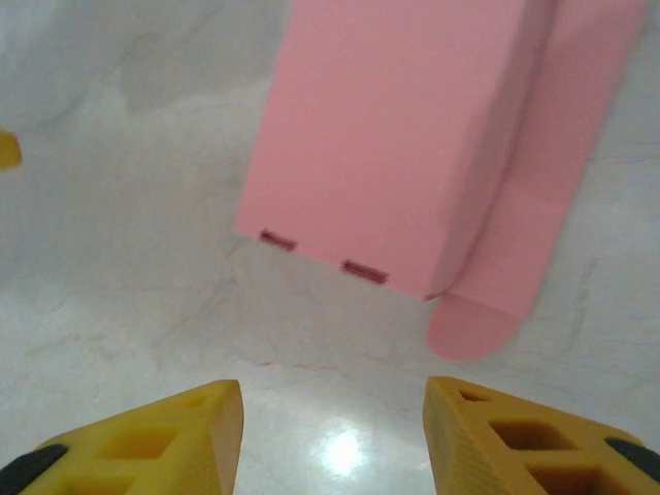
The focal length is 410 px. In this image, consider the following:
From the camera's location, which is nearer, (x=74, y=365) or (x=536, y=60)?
(x=536, y=60)

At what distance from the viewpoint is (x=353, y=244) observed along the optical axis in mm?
174

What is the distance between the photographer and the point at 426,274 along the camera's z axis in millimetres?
162

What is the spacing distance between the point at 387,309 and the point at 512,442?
0.142 meters

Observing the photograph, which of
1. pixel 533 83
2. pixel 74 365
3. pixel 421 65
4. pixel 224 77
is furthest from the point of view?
pixel 74 365

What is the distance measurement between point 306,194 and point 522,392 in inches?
5.36

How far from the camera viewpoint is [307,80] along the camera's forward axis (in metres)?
0.183

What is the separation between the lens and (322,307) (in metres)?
0.230

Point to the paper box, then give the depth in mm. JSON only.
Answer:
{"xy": [392, 134], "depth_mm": 167}

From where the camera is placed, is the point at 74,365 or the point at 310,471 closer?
the point at 310,471

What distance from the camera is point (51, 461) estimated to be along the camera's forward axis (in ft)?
0.197

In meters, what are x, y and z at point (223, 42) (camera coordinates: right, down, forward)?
(-0.065, -0.131, 0.256)

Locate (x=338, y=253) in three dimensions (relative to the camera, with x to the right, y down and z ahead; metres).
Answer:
(0.006, 0.002, 0.177)

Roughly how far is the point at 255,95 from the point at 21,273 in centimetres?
26.8

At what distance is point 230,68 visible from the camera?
0.832ft

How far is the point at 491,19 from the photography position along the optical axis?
152mm

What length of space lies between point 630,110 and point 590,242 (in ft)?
0.189

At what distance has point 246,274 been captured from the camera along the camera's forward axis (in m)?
0.250
